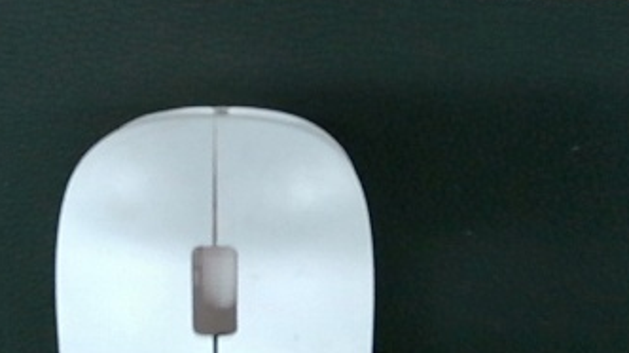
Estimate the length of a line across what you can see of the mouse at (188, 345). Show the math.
Real size ≈ 5.5 cm
Edge pixels: (59, 345), (372, 345)
Size in pixels = 372 - 59 = 313 px
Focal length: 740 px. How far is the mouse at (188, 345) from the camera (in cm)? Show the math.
Depth = focal length * real size / size in pixels = 740 * 5.5 / 313 = 13.0 cm
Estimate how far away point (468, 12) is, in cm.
15.7
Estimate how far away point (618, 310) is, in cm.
16.1
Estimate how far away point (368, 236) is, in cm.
12.7
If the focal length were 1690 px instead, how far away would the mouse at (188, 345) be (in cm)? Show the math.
Depth = focal length * real size / size in pixels = 1690 * 5.5 / 313 = 29.7 cm
